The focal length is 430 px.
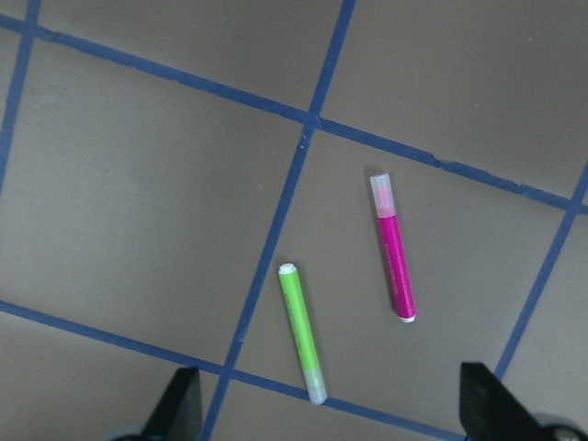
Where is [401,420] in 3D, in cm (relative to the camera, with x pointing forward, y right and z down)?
(40.2, 10.0, 18.8)

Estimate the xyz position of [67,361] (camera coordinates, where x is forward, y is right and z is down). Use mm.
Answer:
(392, -210, 130)

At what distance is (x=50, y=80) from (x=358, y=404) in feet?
1.274

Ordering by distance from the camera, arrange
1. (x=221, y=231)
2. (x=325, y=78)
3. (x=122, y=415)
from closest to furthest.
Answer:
(x=325, y=78) < (x=221, y=231) < (x=122, y=415)

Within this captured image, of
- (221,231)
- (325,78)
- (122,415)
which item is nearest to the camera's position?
(325,78)

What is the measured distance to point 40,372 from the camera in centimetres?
39.4

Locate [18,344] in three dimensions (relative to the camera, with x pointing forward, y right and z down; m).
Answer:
(0.389, -0.253, 0.114)

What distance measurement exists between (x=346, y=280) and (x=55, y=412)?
0.991 ft

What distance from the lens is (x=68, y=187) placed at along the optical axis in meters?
0.361

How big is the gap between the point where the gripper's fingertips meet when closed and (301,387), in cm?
25.4

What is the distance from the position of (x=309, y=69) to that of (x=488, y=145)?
16.0 centimetres

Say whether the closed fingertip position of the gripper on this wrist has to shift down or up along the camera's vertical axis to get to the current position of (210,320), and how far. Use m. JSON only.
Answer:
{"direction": "down", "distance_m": 0.032}

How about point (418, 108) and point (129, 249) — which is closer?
point (418, 108)

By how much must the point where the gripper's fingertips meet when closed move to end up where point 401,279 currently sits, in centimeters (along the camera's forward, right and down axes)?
(20.1, 7.8, -0.8)

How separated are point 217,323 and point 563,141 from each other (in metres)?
0.334

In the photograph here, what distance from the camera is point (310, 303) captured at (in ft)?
1.248

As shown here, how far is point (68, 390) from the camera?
1.303 ft

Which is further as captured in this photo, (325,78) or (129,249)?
(129,249)

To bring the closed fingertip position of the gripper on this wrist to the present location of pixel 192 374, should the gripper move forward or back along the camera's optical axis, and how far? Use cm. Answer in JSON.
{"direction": "back", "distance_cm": 2.2}

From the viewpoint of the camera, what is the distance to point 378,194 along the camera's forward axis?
0.352 m

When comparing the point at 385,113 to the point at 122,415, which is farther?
the point at 122,415

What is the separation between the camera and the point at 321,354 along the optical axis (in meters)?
0.389

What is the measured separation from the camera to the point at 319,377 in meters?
0.382

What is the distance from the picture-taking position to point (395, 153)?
356 mm

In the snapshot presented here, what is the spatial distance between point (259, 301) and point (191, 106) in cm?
17.7

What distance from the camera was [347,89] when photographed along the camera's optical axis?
0.346 m

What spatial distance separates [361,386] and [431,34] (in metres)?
0.310
